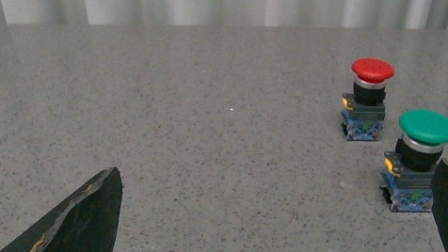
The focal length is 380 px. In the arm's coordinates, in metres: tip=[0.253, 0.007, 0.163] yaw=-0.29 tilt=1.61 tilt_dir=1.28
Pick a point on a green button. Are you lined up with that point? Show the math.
Green button: at (429, 127)
Where the gripper would land, going straight down: below the image
Error right in the image: about 0.130 m
Error up in the image: about 0.142 m
Image right, in the arm's axes = (cos(yaw), sin(yaw)) = (cos(-0.29), sin(-0.29)) = (0.958, -0.286)
Image up, in the arm's axes = (-sin(yaw), cos(yaw)) = (0.286, 0.958)
Move = error right * image right + error up * image up = 0.130 * (0.958, -0.286) + 0.142 * (0.286, 0.958) = (0.165, 0.099) m
Goal = tip + move = (0.253, 0.007) + (0.165, 0.099) = (0.418, 0.106) m
Length of the move = sqrt(0.165^2 + 0.099^2) = 0.192 m
Lined up (within 0.02 m)? 0.192 >= 0.02, so no
